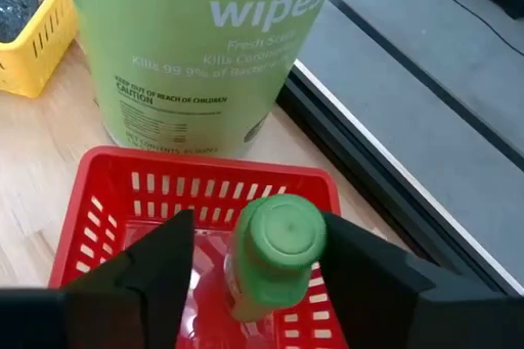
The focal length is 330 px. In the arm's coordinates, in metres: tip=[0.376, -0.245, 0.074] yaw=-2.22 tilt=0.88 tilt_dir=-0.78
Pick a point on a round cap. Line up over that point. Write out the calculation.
Round cap: pixel (271, 251)
Spot straight below the gripper: (255, 222)
Gap right in the picture ~ -0.001 m
Gap up in the picture ~ -0.014 m
Picture right, in the arm's axes = (cos(yaw), sin(yaw)) = (cos(-2.22), sin(-2.22)) = (-0.605, -0.797)
Picture up, in the arm's axes = (-sin(yaw), cos(yaw)) = (0.797, -0.605)
Move = gap right * picture right + gap up * picture up = -0.001 * (-0.605, -0.797) + (-0.014) * (0.797, -0.605) = (-0.011, 0.009) m
New position = tip + move = (0.376, -0.245) + (-0.011, 0.009) = (0.365, -0.236) m
Distance to move = sqrt((-0.011)**2 + 0.009**2) = 0.014 m
Already lined up (within 0.02 m)? 0.014 < 0.02, so yes
